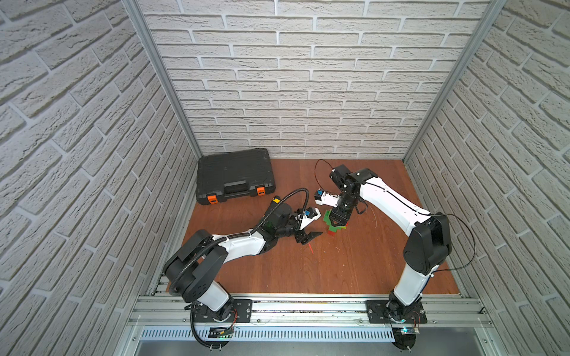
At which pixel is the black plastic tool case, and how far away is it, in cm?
(223, 177), 104.6 cm
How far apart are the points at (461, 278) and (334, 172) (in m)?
0.70
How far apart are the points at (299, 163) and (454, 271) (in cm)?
86.0
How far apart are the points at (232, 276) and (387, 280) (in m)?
0.60
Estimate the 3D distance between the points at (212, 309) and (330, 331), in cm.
40.0
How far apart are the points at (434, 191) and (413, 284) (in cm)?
61.8
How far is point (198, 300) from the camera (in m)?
0.47
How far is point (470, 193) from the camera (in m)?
0.82
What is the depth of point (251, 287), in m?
0.81
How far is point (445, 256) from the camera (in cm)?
50.6
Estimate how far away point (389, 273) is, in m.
0.85
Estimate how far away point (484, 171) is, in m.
0.75
